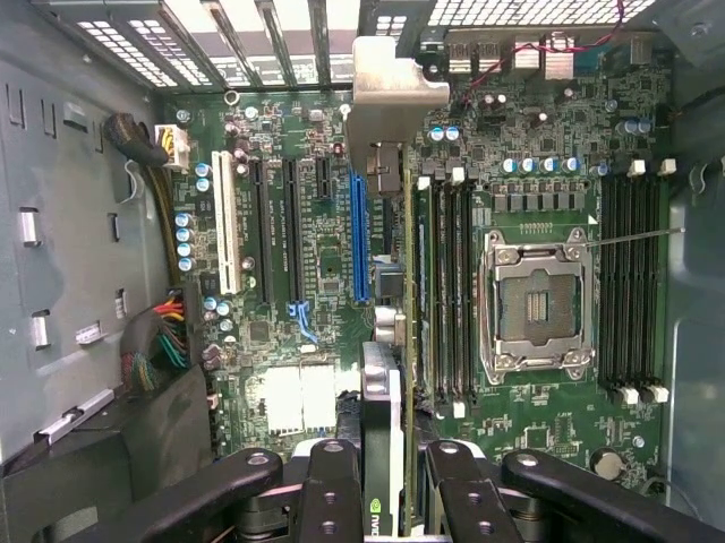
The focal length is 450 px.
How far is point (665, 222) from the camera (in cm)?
29.4
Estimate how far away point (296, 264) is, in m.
0.28
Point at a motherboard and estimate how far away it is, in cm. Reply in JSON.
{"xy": [527, 174], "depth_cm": 28.5}
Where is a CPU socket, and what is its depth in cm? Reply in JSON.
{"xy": [535, 285], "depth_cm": 29.1}
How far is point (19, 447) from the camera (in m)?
0.15
